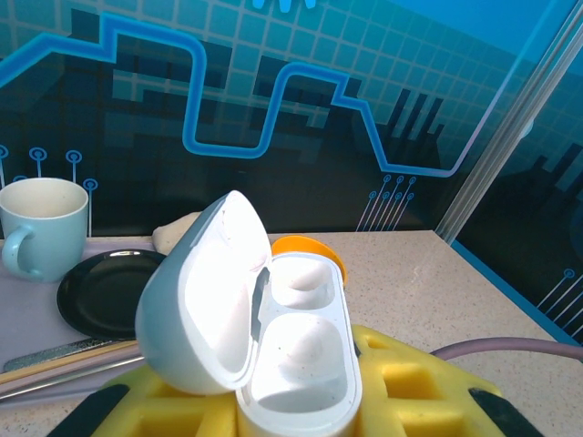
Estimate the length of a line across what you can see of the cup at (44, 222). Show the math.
Actual size ~ 12.0 cm
Endpoints: (44, 177), (44, 281)
Apparent size = 281 - 177 = 104 px
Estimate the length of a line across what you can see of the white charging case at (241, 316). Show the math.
Actual size ~ 4.2 cm
Endpoints: (164, 259), (359, 403)
Apparent size = sqrt((359 - 164)**2 + (403 - 259)**2) = 242 px
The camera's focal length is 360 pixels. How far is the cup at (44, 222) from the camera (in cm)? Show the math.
Depth = focal length * actual size / apparent size = 360 * 12.0 / 104 = 41.5 cm
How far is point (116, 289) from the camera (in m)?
0.42
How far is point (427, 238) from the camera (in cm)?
82.6
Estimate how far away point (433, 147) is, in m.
0.72
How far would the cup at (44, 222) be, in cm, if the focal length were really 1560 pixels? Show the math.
Depth = focal length * actual size / apparent size = 1560 * 12.0 / 104 = 180.0 cm
